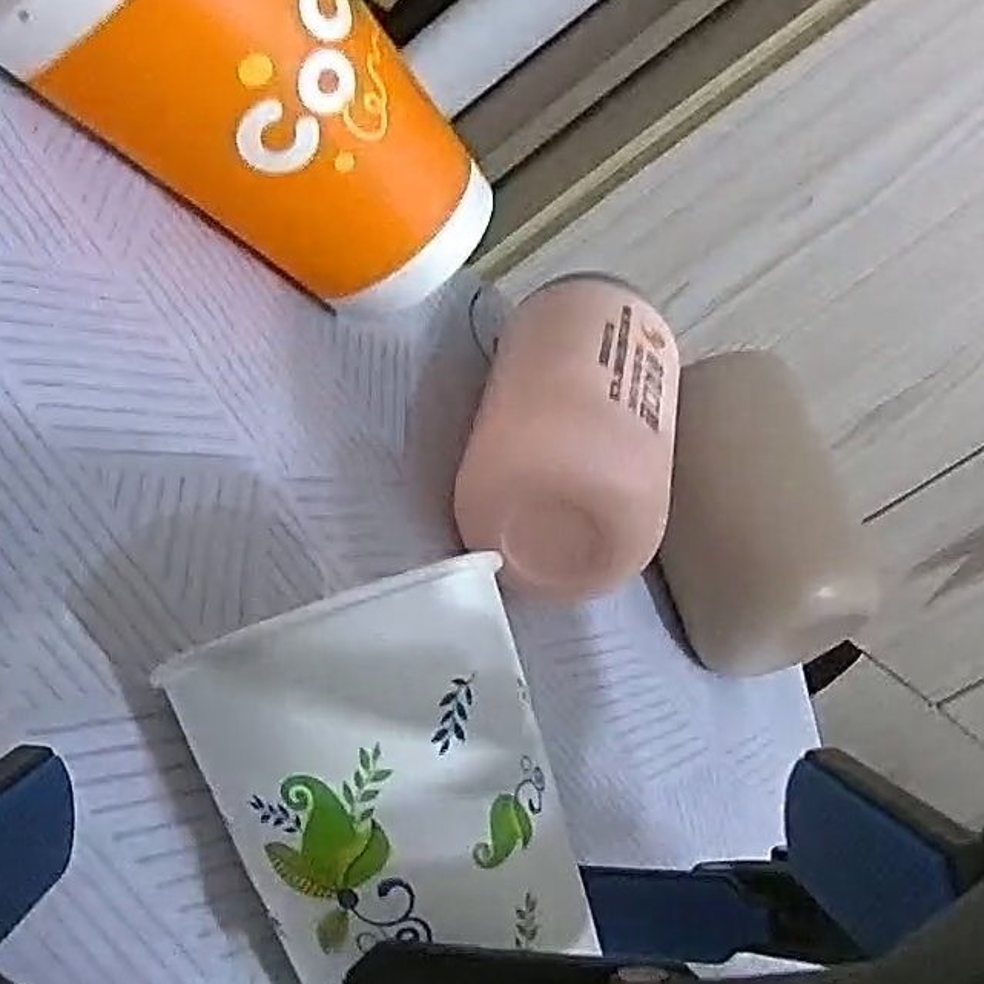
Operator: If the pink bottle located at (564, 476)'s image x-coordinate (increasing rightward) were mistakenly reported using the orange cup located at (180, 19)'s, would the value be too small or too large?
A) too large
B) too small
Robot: B
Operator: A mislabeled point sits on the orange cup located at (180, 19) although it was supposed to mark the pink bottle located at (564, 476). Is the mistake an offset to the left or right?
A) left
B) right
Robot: A
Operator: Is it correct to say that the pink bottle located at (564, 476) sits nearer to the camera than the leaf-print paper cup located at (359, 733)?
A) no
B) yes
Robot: A
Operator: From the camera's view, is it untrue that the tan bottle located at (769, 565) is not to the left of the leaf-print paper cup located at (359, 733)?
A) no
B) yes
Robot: A
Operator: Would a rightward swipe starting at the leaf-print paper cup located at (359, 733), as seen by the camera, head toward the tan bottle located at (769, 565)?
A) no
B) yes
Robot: B
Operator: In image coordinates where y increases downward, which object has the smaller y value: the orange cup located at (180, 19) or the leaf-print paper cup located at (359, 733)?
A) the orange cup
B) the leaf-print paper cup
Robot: A
